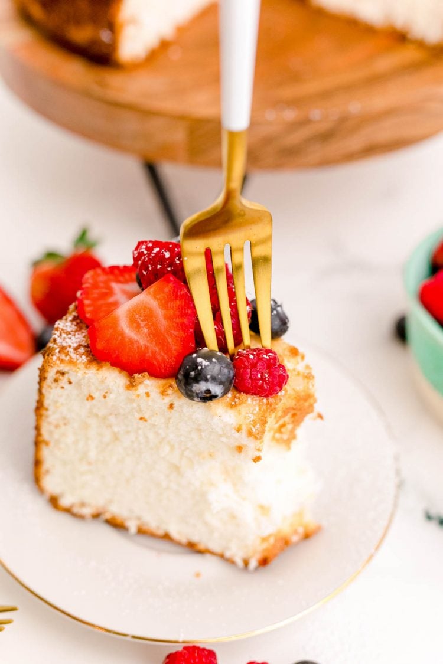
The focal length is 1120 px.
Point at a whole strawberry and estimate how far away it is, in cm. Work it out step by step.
Location: (61, 277)
Endpoints: (38, 311), (88, 238)
Size in pixels = √((88 - 38)² + (311 - 238)²) = 88 px
Actual size ≈ 3.3 cm
Depth = focal length × actual size / size in pixels = 1120 × 3.3 / 88 = 42.0 cm
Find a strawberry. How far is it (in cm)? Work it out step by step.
Location: (147, 330)
Endpoints: (100, 359), (192, 302)
Size in pixels = √((192 - 100)² + (359 - 302)²) = 108 px
Actual size ≈ 3.1 cm
Depth = focal length × actual size / size in pixels = 1120 × 3.1 / 108 = 32.1 cm
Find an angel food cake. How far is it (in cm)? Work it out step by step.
Location: (173, 416)
Endpoints: (72, 304), (287, 543)
Size in pixels = √((287 - 72)² + (543 - 304)²) = 321 px
Actual size ≈ 9.6 cm
Depth = focal length × actual size / size in pixels = 1120 × 9.6 / 321 = 33.5 cm
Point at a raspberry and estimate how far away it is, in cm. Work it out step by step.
Location: (259, 372)
Endpoints: (233, 360), (286, 383)
Size in pixels = √((286 - 233)² + (383 - 360)²) = 58 px
Actual size ≈ 1.6 cm
Depth = focal length × actual size / size in pixels = 1120 × 1.6 / 58 = 30.9 cm
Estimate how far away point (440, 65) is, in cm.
47.1
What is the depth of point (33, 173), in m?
0.534
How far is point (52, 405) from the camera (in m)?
0.339
